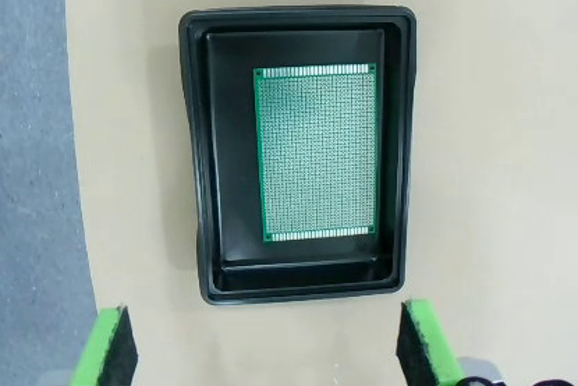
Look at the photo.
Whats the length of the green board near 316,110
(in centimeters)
11.9 centimeters.
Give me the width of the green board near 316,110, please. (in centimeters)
It's about 7.9 centimeters across.
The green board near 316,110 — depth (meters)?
Around 0.321 meters.
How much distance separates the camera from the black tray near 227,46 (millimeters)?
The camera is 306 millimeters from the black tray near 227,46.
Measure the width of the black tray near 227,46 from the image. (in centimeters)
Roughly 13.0 centimeters.
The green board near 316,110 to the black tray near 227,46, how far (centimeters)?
roughly 7.0 centimeters
